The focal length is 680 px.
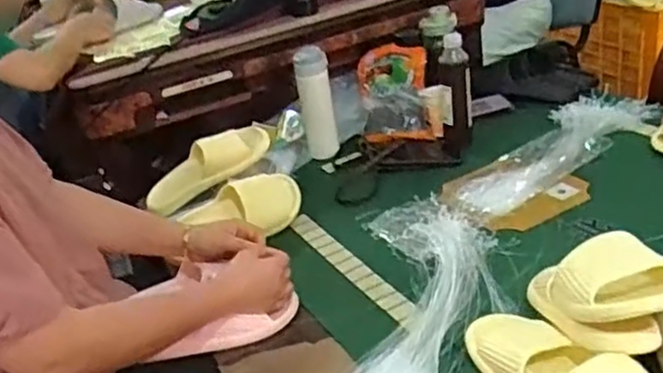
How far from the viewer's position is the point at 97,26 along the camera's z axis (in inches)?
64.28

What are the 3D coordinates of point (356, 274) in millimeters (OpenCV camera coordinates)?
(39, 137, 1067)

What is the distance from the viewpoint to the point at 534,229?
1093mm

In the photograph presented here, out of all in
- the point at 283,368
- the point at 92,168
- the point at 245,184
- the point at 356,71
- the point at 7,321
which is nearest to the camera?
the point at 7,321

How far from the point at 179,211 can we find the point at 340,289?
1.244 ft

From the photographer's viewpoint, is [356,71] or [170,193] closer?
[170,193]

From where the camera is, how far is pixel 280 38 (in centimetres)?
152.6

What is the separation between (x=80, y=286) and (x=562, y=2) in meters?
1.673

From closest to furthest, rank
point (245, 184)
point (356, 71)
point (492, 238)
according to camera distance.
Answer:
point (492, 238) → point (245, 184) → point (356, 71)

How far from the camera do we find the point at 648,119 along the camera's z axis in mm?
1361

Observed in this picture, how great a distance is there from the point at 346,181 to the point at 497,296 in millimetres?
510

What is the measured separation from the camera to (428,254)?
41.39 inches

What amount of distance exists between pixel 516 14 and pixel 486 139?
78.1 cm

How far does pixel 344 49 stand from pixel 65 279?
0.868m

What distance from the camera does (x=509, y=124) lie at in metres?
1.446

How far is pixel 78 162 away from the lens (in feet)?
4.535

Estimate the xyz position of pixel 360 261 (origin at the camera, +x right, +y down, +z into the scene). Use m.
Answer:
(0.046, 0.120, 1.095)

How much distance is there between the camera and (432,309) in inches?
36.77

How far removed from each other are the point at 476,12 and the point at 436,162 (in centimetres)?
50.5

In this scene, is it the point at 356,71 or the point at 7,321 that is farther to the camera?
the point at 356,71

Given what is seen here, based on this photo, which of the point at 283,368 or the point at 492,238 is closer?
the point at 283,368

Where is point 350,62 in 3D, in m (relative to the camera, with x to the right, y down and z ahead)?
(0.044, -0.283, 1.564)

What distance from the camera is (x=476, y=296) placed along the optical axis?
0.943 metres
